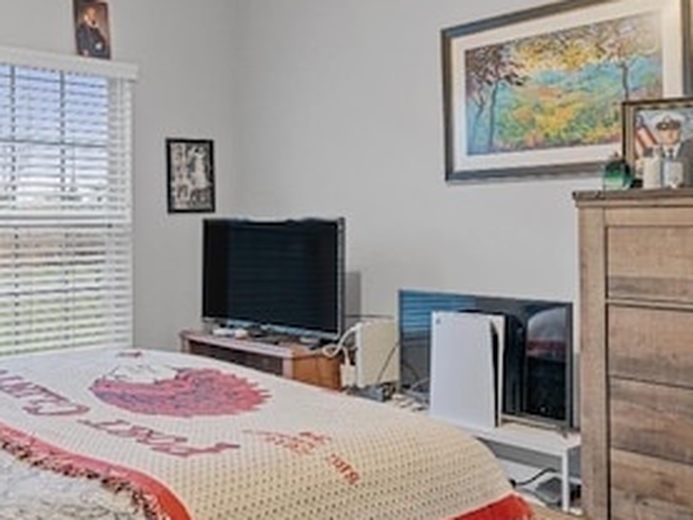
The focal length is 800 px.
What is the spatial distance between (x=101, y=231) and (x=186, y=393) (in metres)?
2.03

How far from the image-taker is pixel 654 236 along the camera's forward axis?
2.49 metres

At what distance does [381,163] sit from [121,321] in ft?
4.87

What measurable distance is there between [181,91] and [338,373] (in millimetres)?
1721

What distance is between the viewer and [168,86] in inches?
160

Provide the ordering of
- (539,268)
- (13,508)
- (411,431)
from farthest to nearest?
(539,268) > (411,431) > (13,508)

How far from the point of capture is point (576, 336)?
3.12 meters

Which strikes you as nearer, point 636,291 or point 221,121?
point 636,291

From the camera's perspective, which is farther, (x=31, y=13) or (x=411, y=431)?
(x=31, y=13)

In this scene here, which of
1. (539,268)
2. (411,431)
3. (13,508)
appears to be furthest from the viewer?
(539,268)

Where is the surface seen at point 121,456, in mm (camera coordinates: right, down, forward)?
(-421, 366, 1460)

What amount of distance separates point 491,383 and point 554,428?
0.82ft

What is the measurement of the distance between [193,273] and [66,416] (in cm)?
246

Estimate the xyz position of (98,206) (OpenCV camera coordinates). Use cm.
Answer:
(-123, -26, 381)

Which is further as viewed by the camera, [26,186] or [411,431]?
[26,186]

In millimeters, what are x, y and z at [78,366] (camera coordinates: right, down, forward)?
(-803, 321, 2318)

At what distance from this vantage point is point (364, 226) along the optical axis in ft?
12.7

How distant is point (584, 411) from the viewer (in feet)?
8.63

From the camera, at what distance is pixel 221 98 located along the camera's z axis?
14.2 ft

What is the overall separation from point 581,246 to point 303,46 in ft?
6.58

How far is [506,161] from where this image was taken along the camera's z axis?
3.34m

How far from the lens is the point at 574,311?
10.3 feet

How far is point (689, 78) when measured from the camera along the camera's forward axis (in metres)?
2.90
